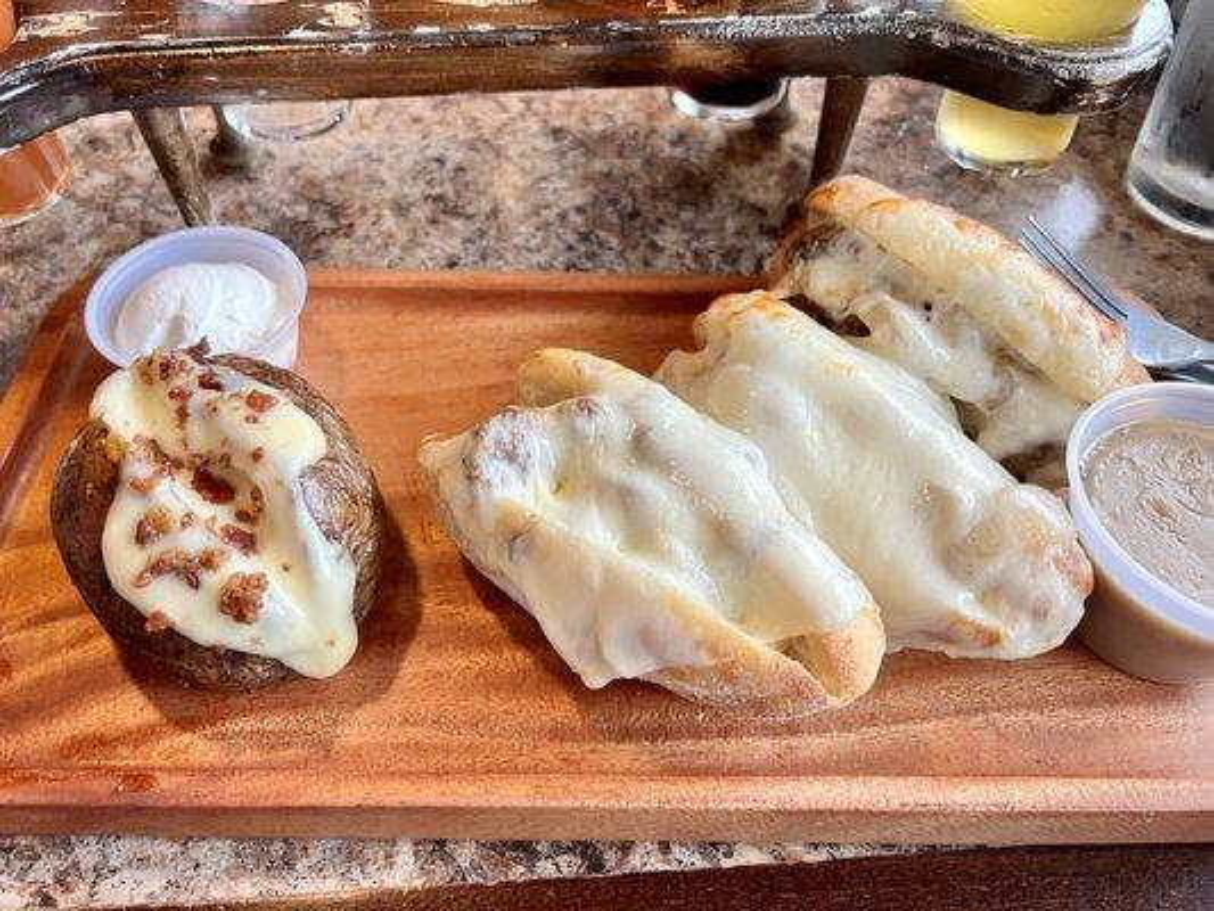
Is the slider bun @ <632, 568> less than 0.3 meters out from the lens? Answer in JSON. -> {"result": false}
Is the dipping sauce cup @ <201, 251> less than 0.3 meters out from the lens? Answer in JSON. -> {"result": false}
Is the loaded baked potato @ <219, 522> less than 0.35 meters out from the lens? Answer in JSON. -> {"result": false}
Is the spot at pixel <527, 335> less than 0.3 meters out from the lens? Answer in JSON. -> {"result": false}
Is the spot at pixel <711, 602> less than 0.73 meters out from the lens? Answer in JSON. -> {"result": true}
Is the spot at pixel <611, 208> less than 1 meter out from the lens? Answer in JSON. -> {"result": true}
